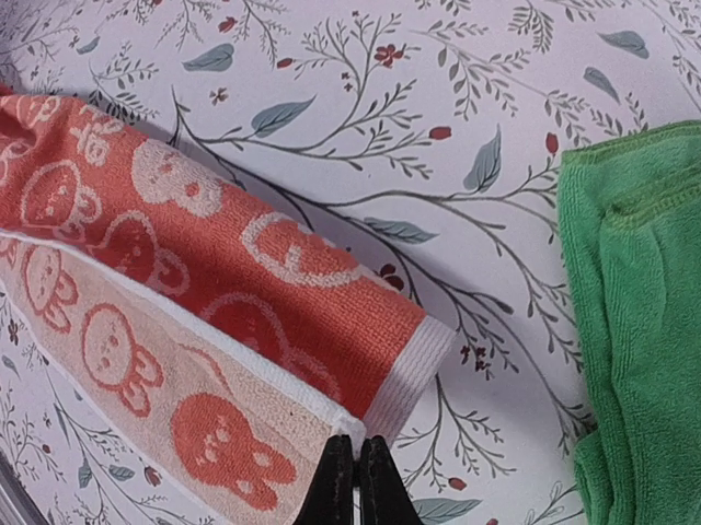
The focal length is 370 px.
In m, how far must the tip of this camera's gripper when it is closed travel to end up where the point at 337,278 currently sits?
0.061

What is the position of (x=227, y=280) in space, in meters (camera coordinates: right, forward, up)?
(-0.051, 0.146, -0.008)

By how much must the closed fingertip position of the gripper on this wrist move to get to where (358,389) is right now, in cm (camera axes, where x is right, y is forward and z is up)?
(0.1, 3.0, 0.8)

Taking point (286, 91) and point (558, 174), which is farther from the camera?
point (286, 91)

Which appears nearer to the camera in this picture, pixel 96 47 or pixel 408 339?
pixel 408 339

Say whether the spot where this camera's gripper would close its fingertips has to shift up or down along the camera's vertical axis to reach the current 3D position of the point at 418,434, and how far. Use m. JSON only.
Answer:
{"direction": "down", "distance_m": 0.020}

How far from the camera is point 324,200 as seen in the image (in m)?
0.156

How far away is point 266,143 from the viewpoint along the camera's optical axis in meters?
0.163

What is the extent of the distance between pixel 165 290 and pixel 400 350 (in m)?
0.104

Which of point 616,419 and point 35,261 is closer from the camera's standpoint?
point 616,419

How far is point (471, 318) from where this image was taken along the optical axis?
0.143 meters

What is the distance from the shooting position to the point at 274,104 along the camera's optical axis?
6.47 inches

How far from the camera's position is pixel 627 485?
0.317ft

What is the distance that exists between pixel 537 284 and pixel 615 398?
2.30 inches

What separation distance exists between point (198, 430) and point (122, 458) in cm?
6.9

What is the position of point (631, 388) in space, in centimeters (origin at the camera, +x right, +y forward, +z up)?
(10.7, 11.0, -4.9)

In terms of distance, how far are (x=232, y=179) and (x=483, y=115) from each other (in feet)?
0.383

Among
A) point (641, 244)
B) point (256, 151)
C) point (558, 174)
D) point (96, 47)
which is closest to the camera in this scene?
point (641, 244)

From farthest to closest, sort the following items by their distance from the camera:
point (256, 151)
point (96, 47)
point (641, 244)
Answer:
point (96, 47), point (256, 151), point (641, 244)

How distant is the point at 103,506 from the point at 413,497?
0.198m

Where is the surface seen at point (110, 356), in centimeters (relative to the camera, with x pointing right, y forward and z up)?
(-13.0, 16.8, -5.2)

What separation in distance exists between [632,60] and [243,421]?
262 millimetres

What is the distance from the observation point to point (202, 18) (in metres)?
0.179

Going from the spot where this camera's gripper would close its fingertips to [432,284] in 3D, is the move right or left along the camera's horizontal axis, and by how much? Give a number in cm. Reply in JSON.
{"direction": "right", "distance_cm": 3.0}

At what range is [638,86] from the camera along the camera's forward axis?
135mm

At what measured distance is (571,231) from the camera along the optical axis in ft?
0.416

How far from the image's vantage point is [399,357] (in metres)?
0.121
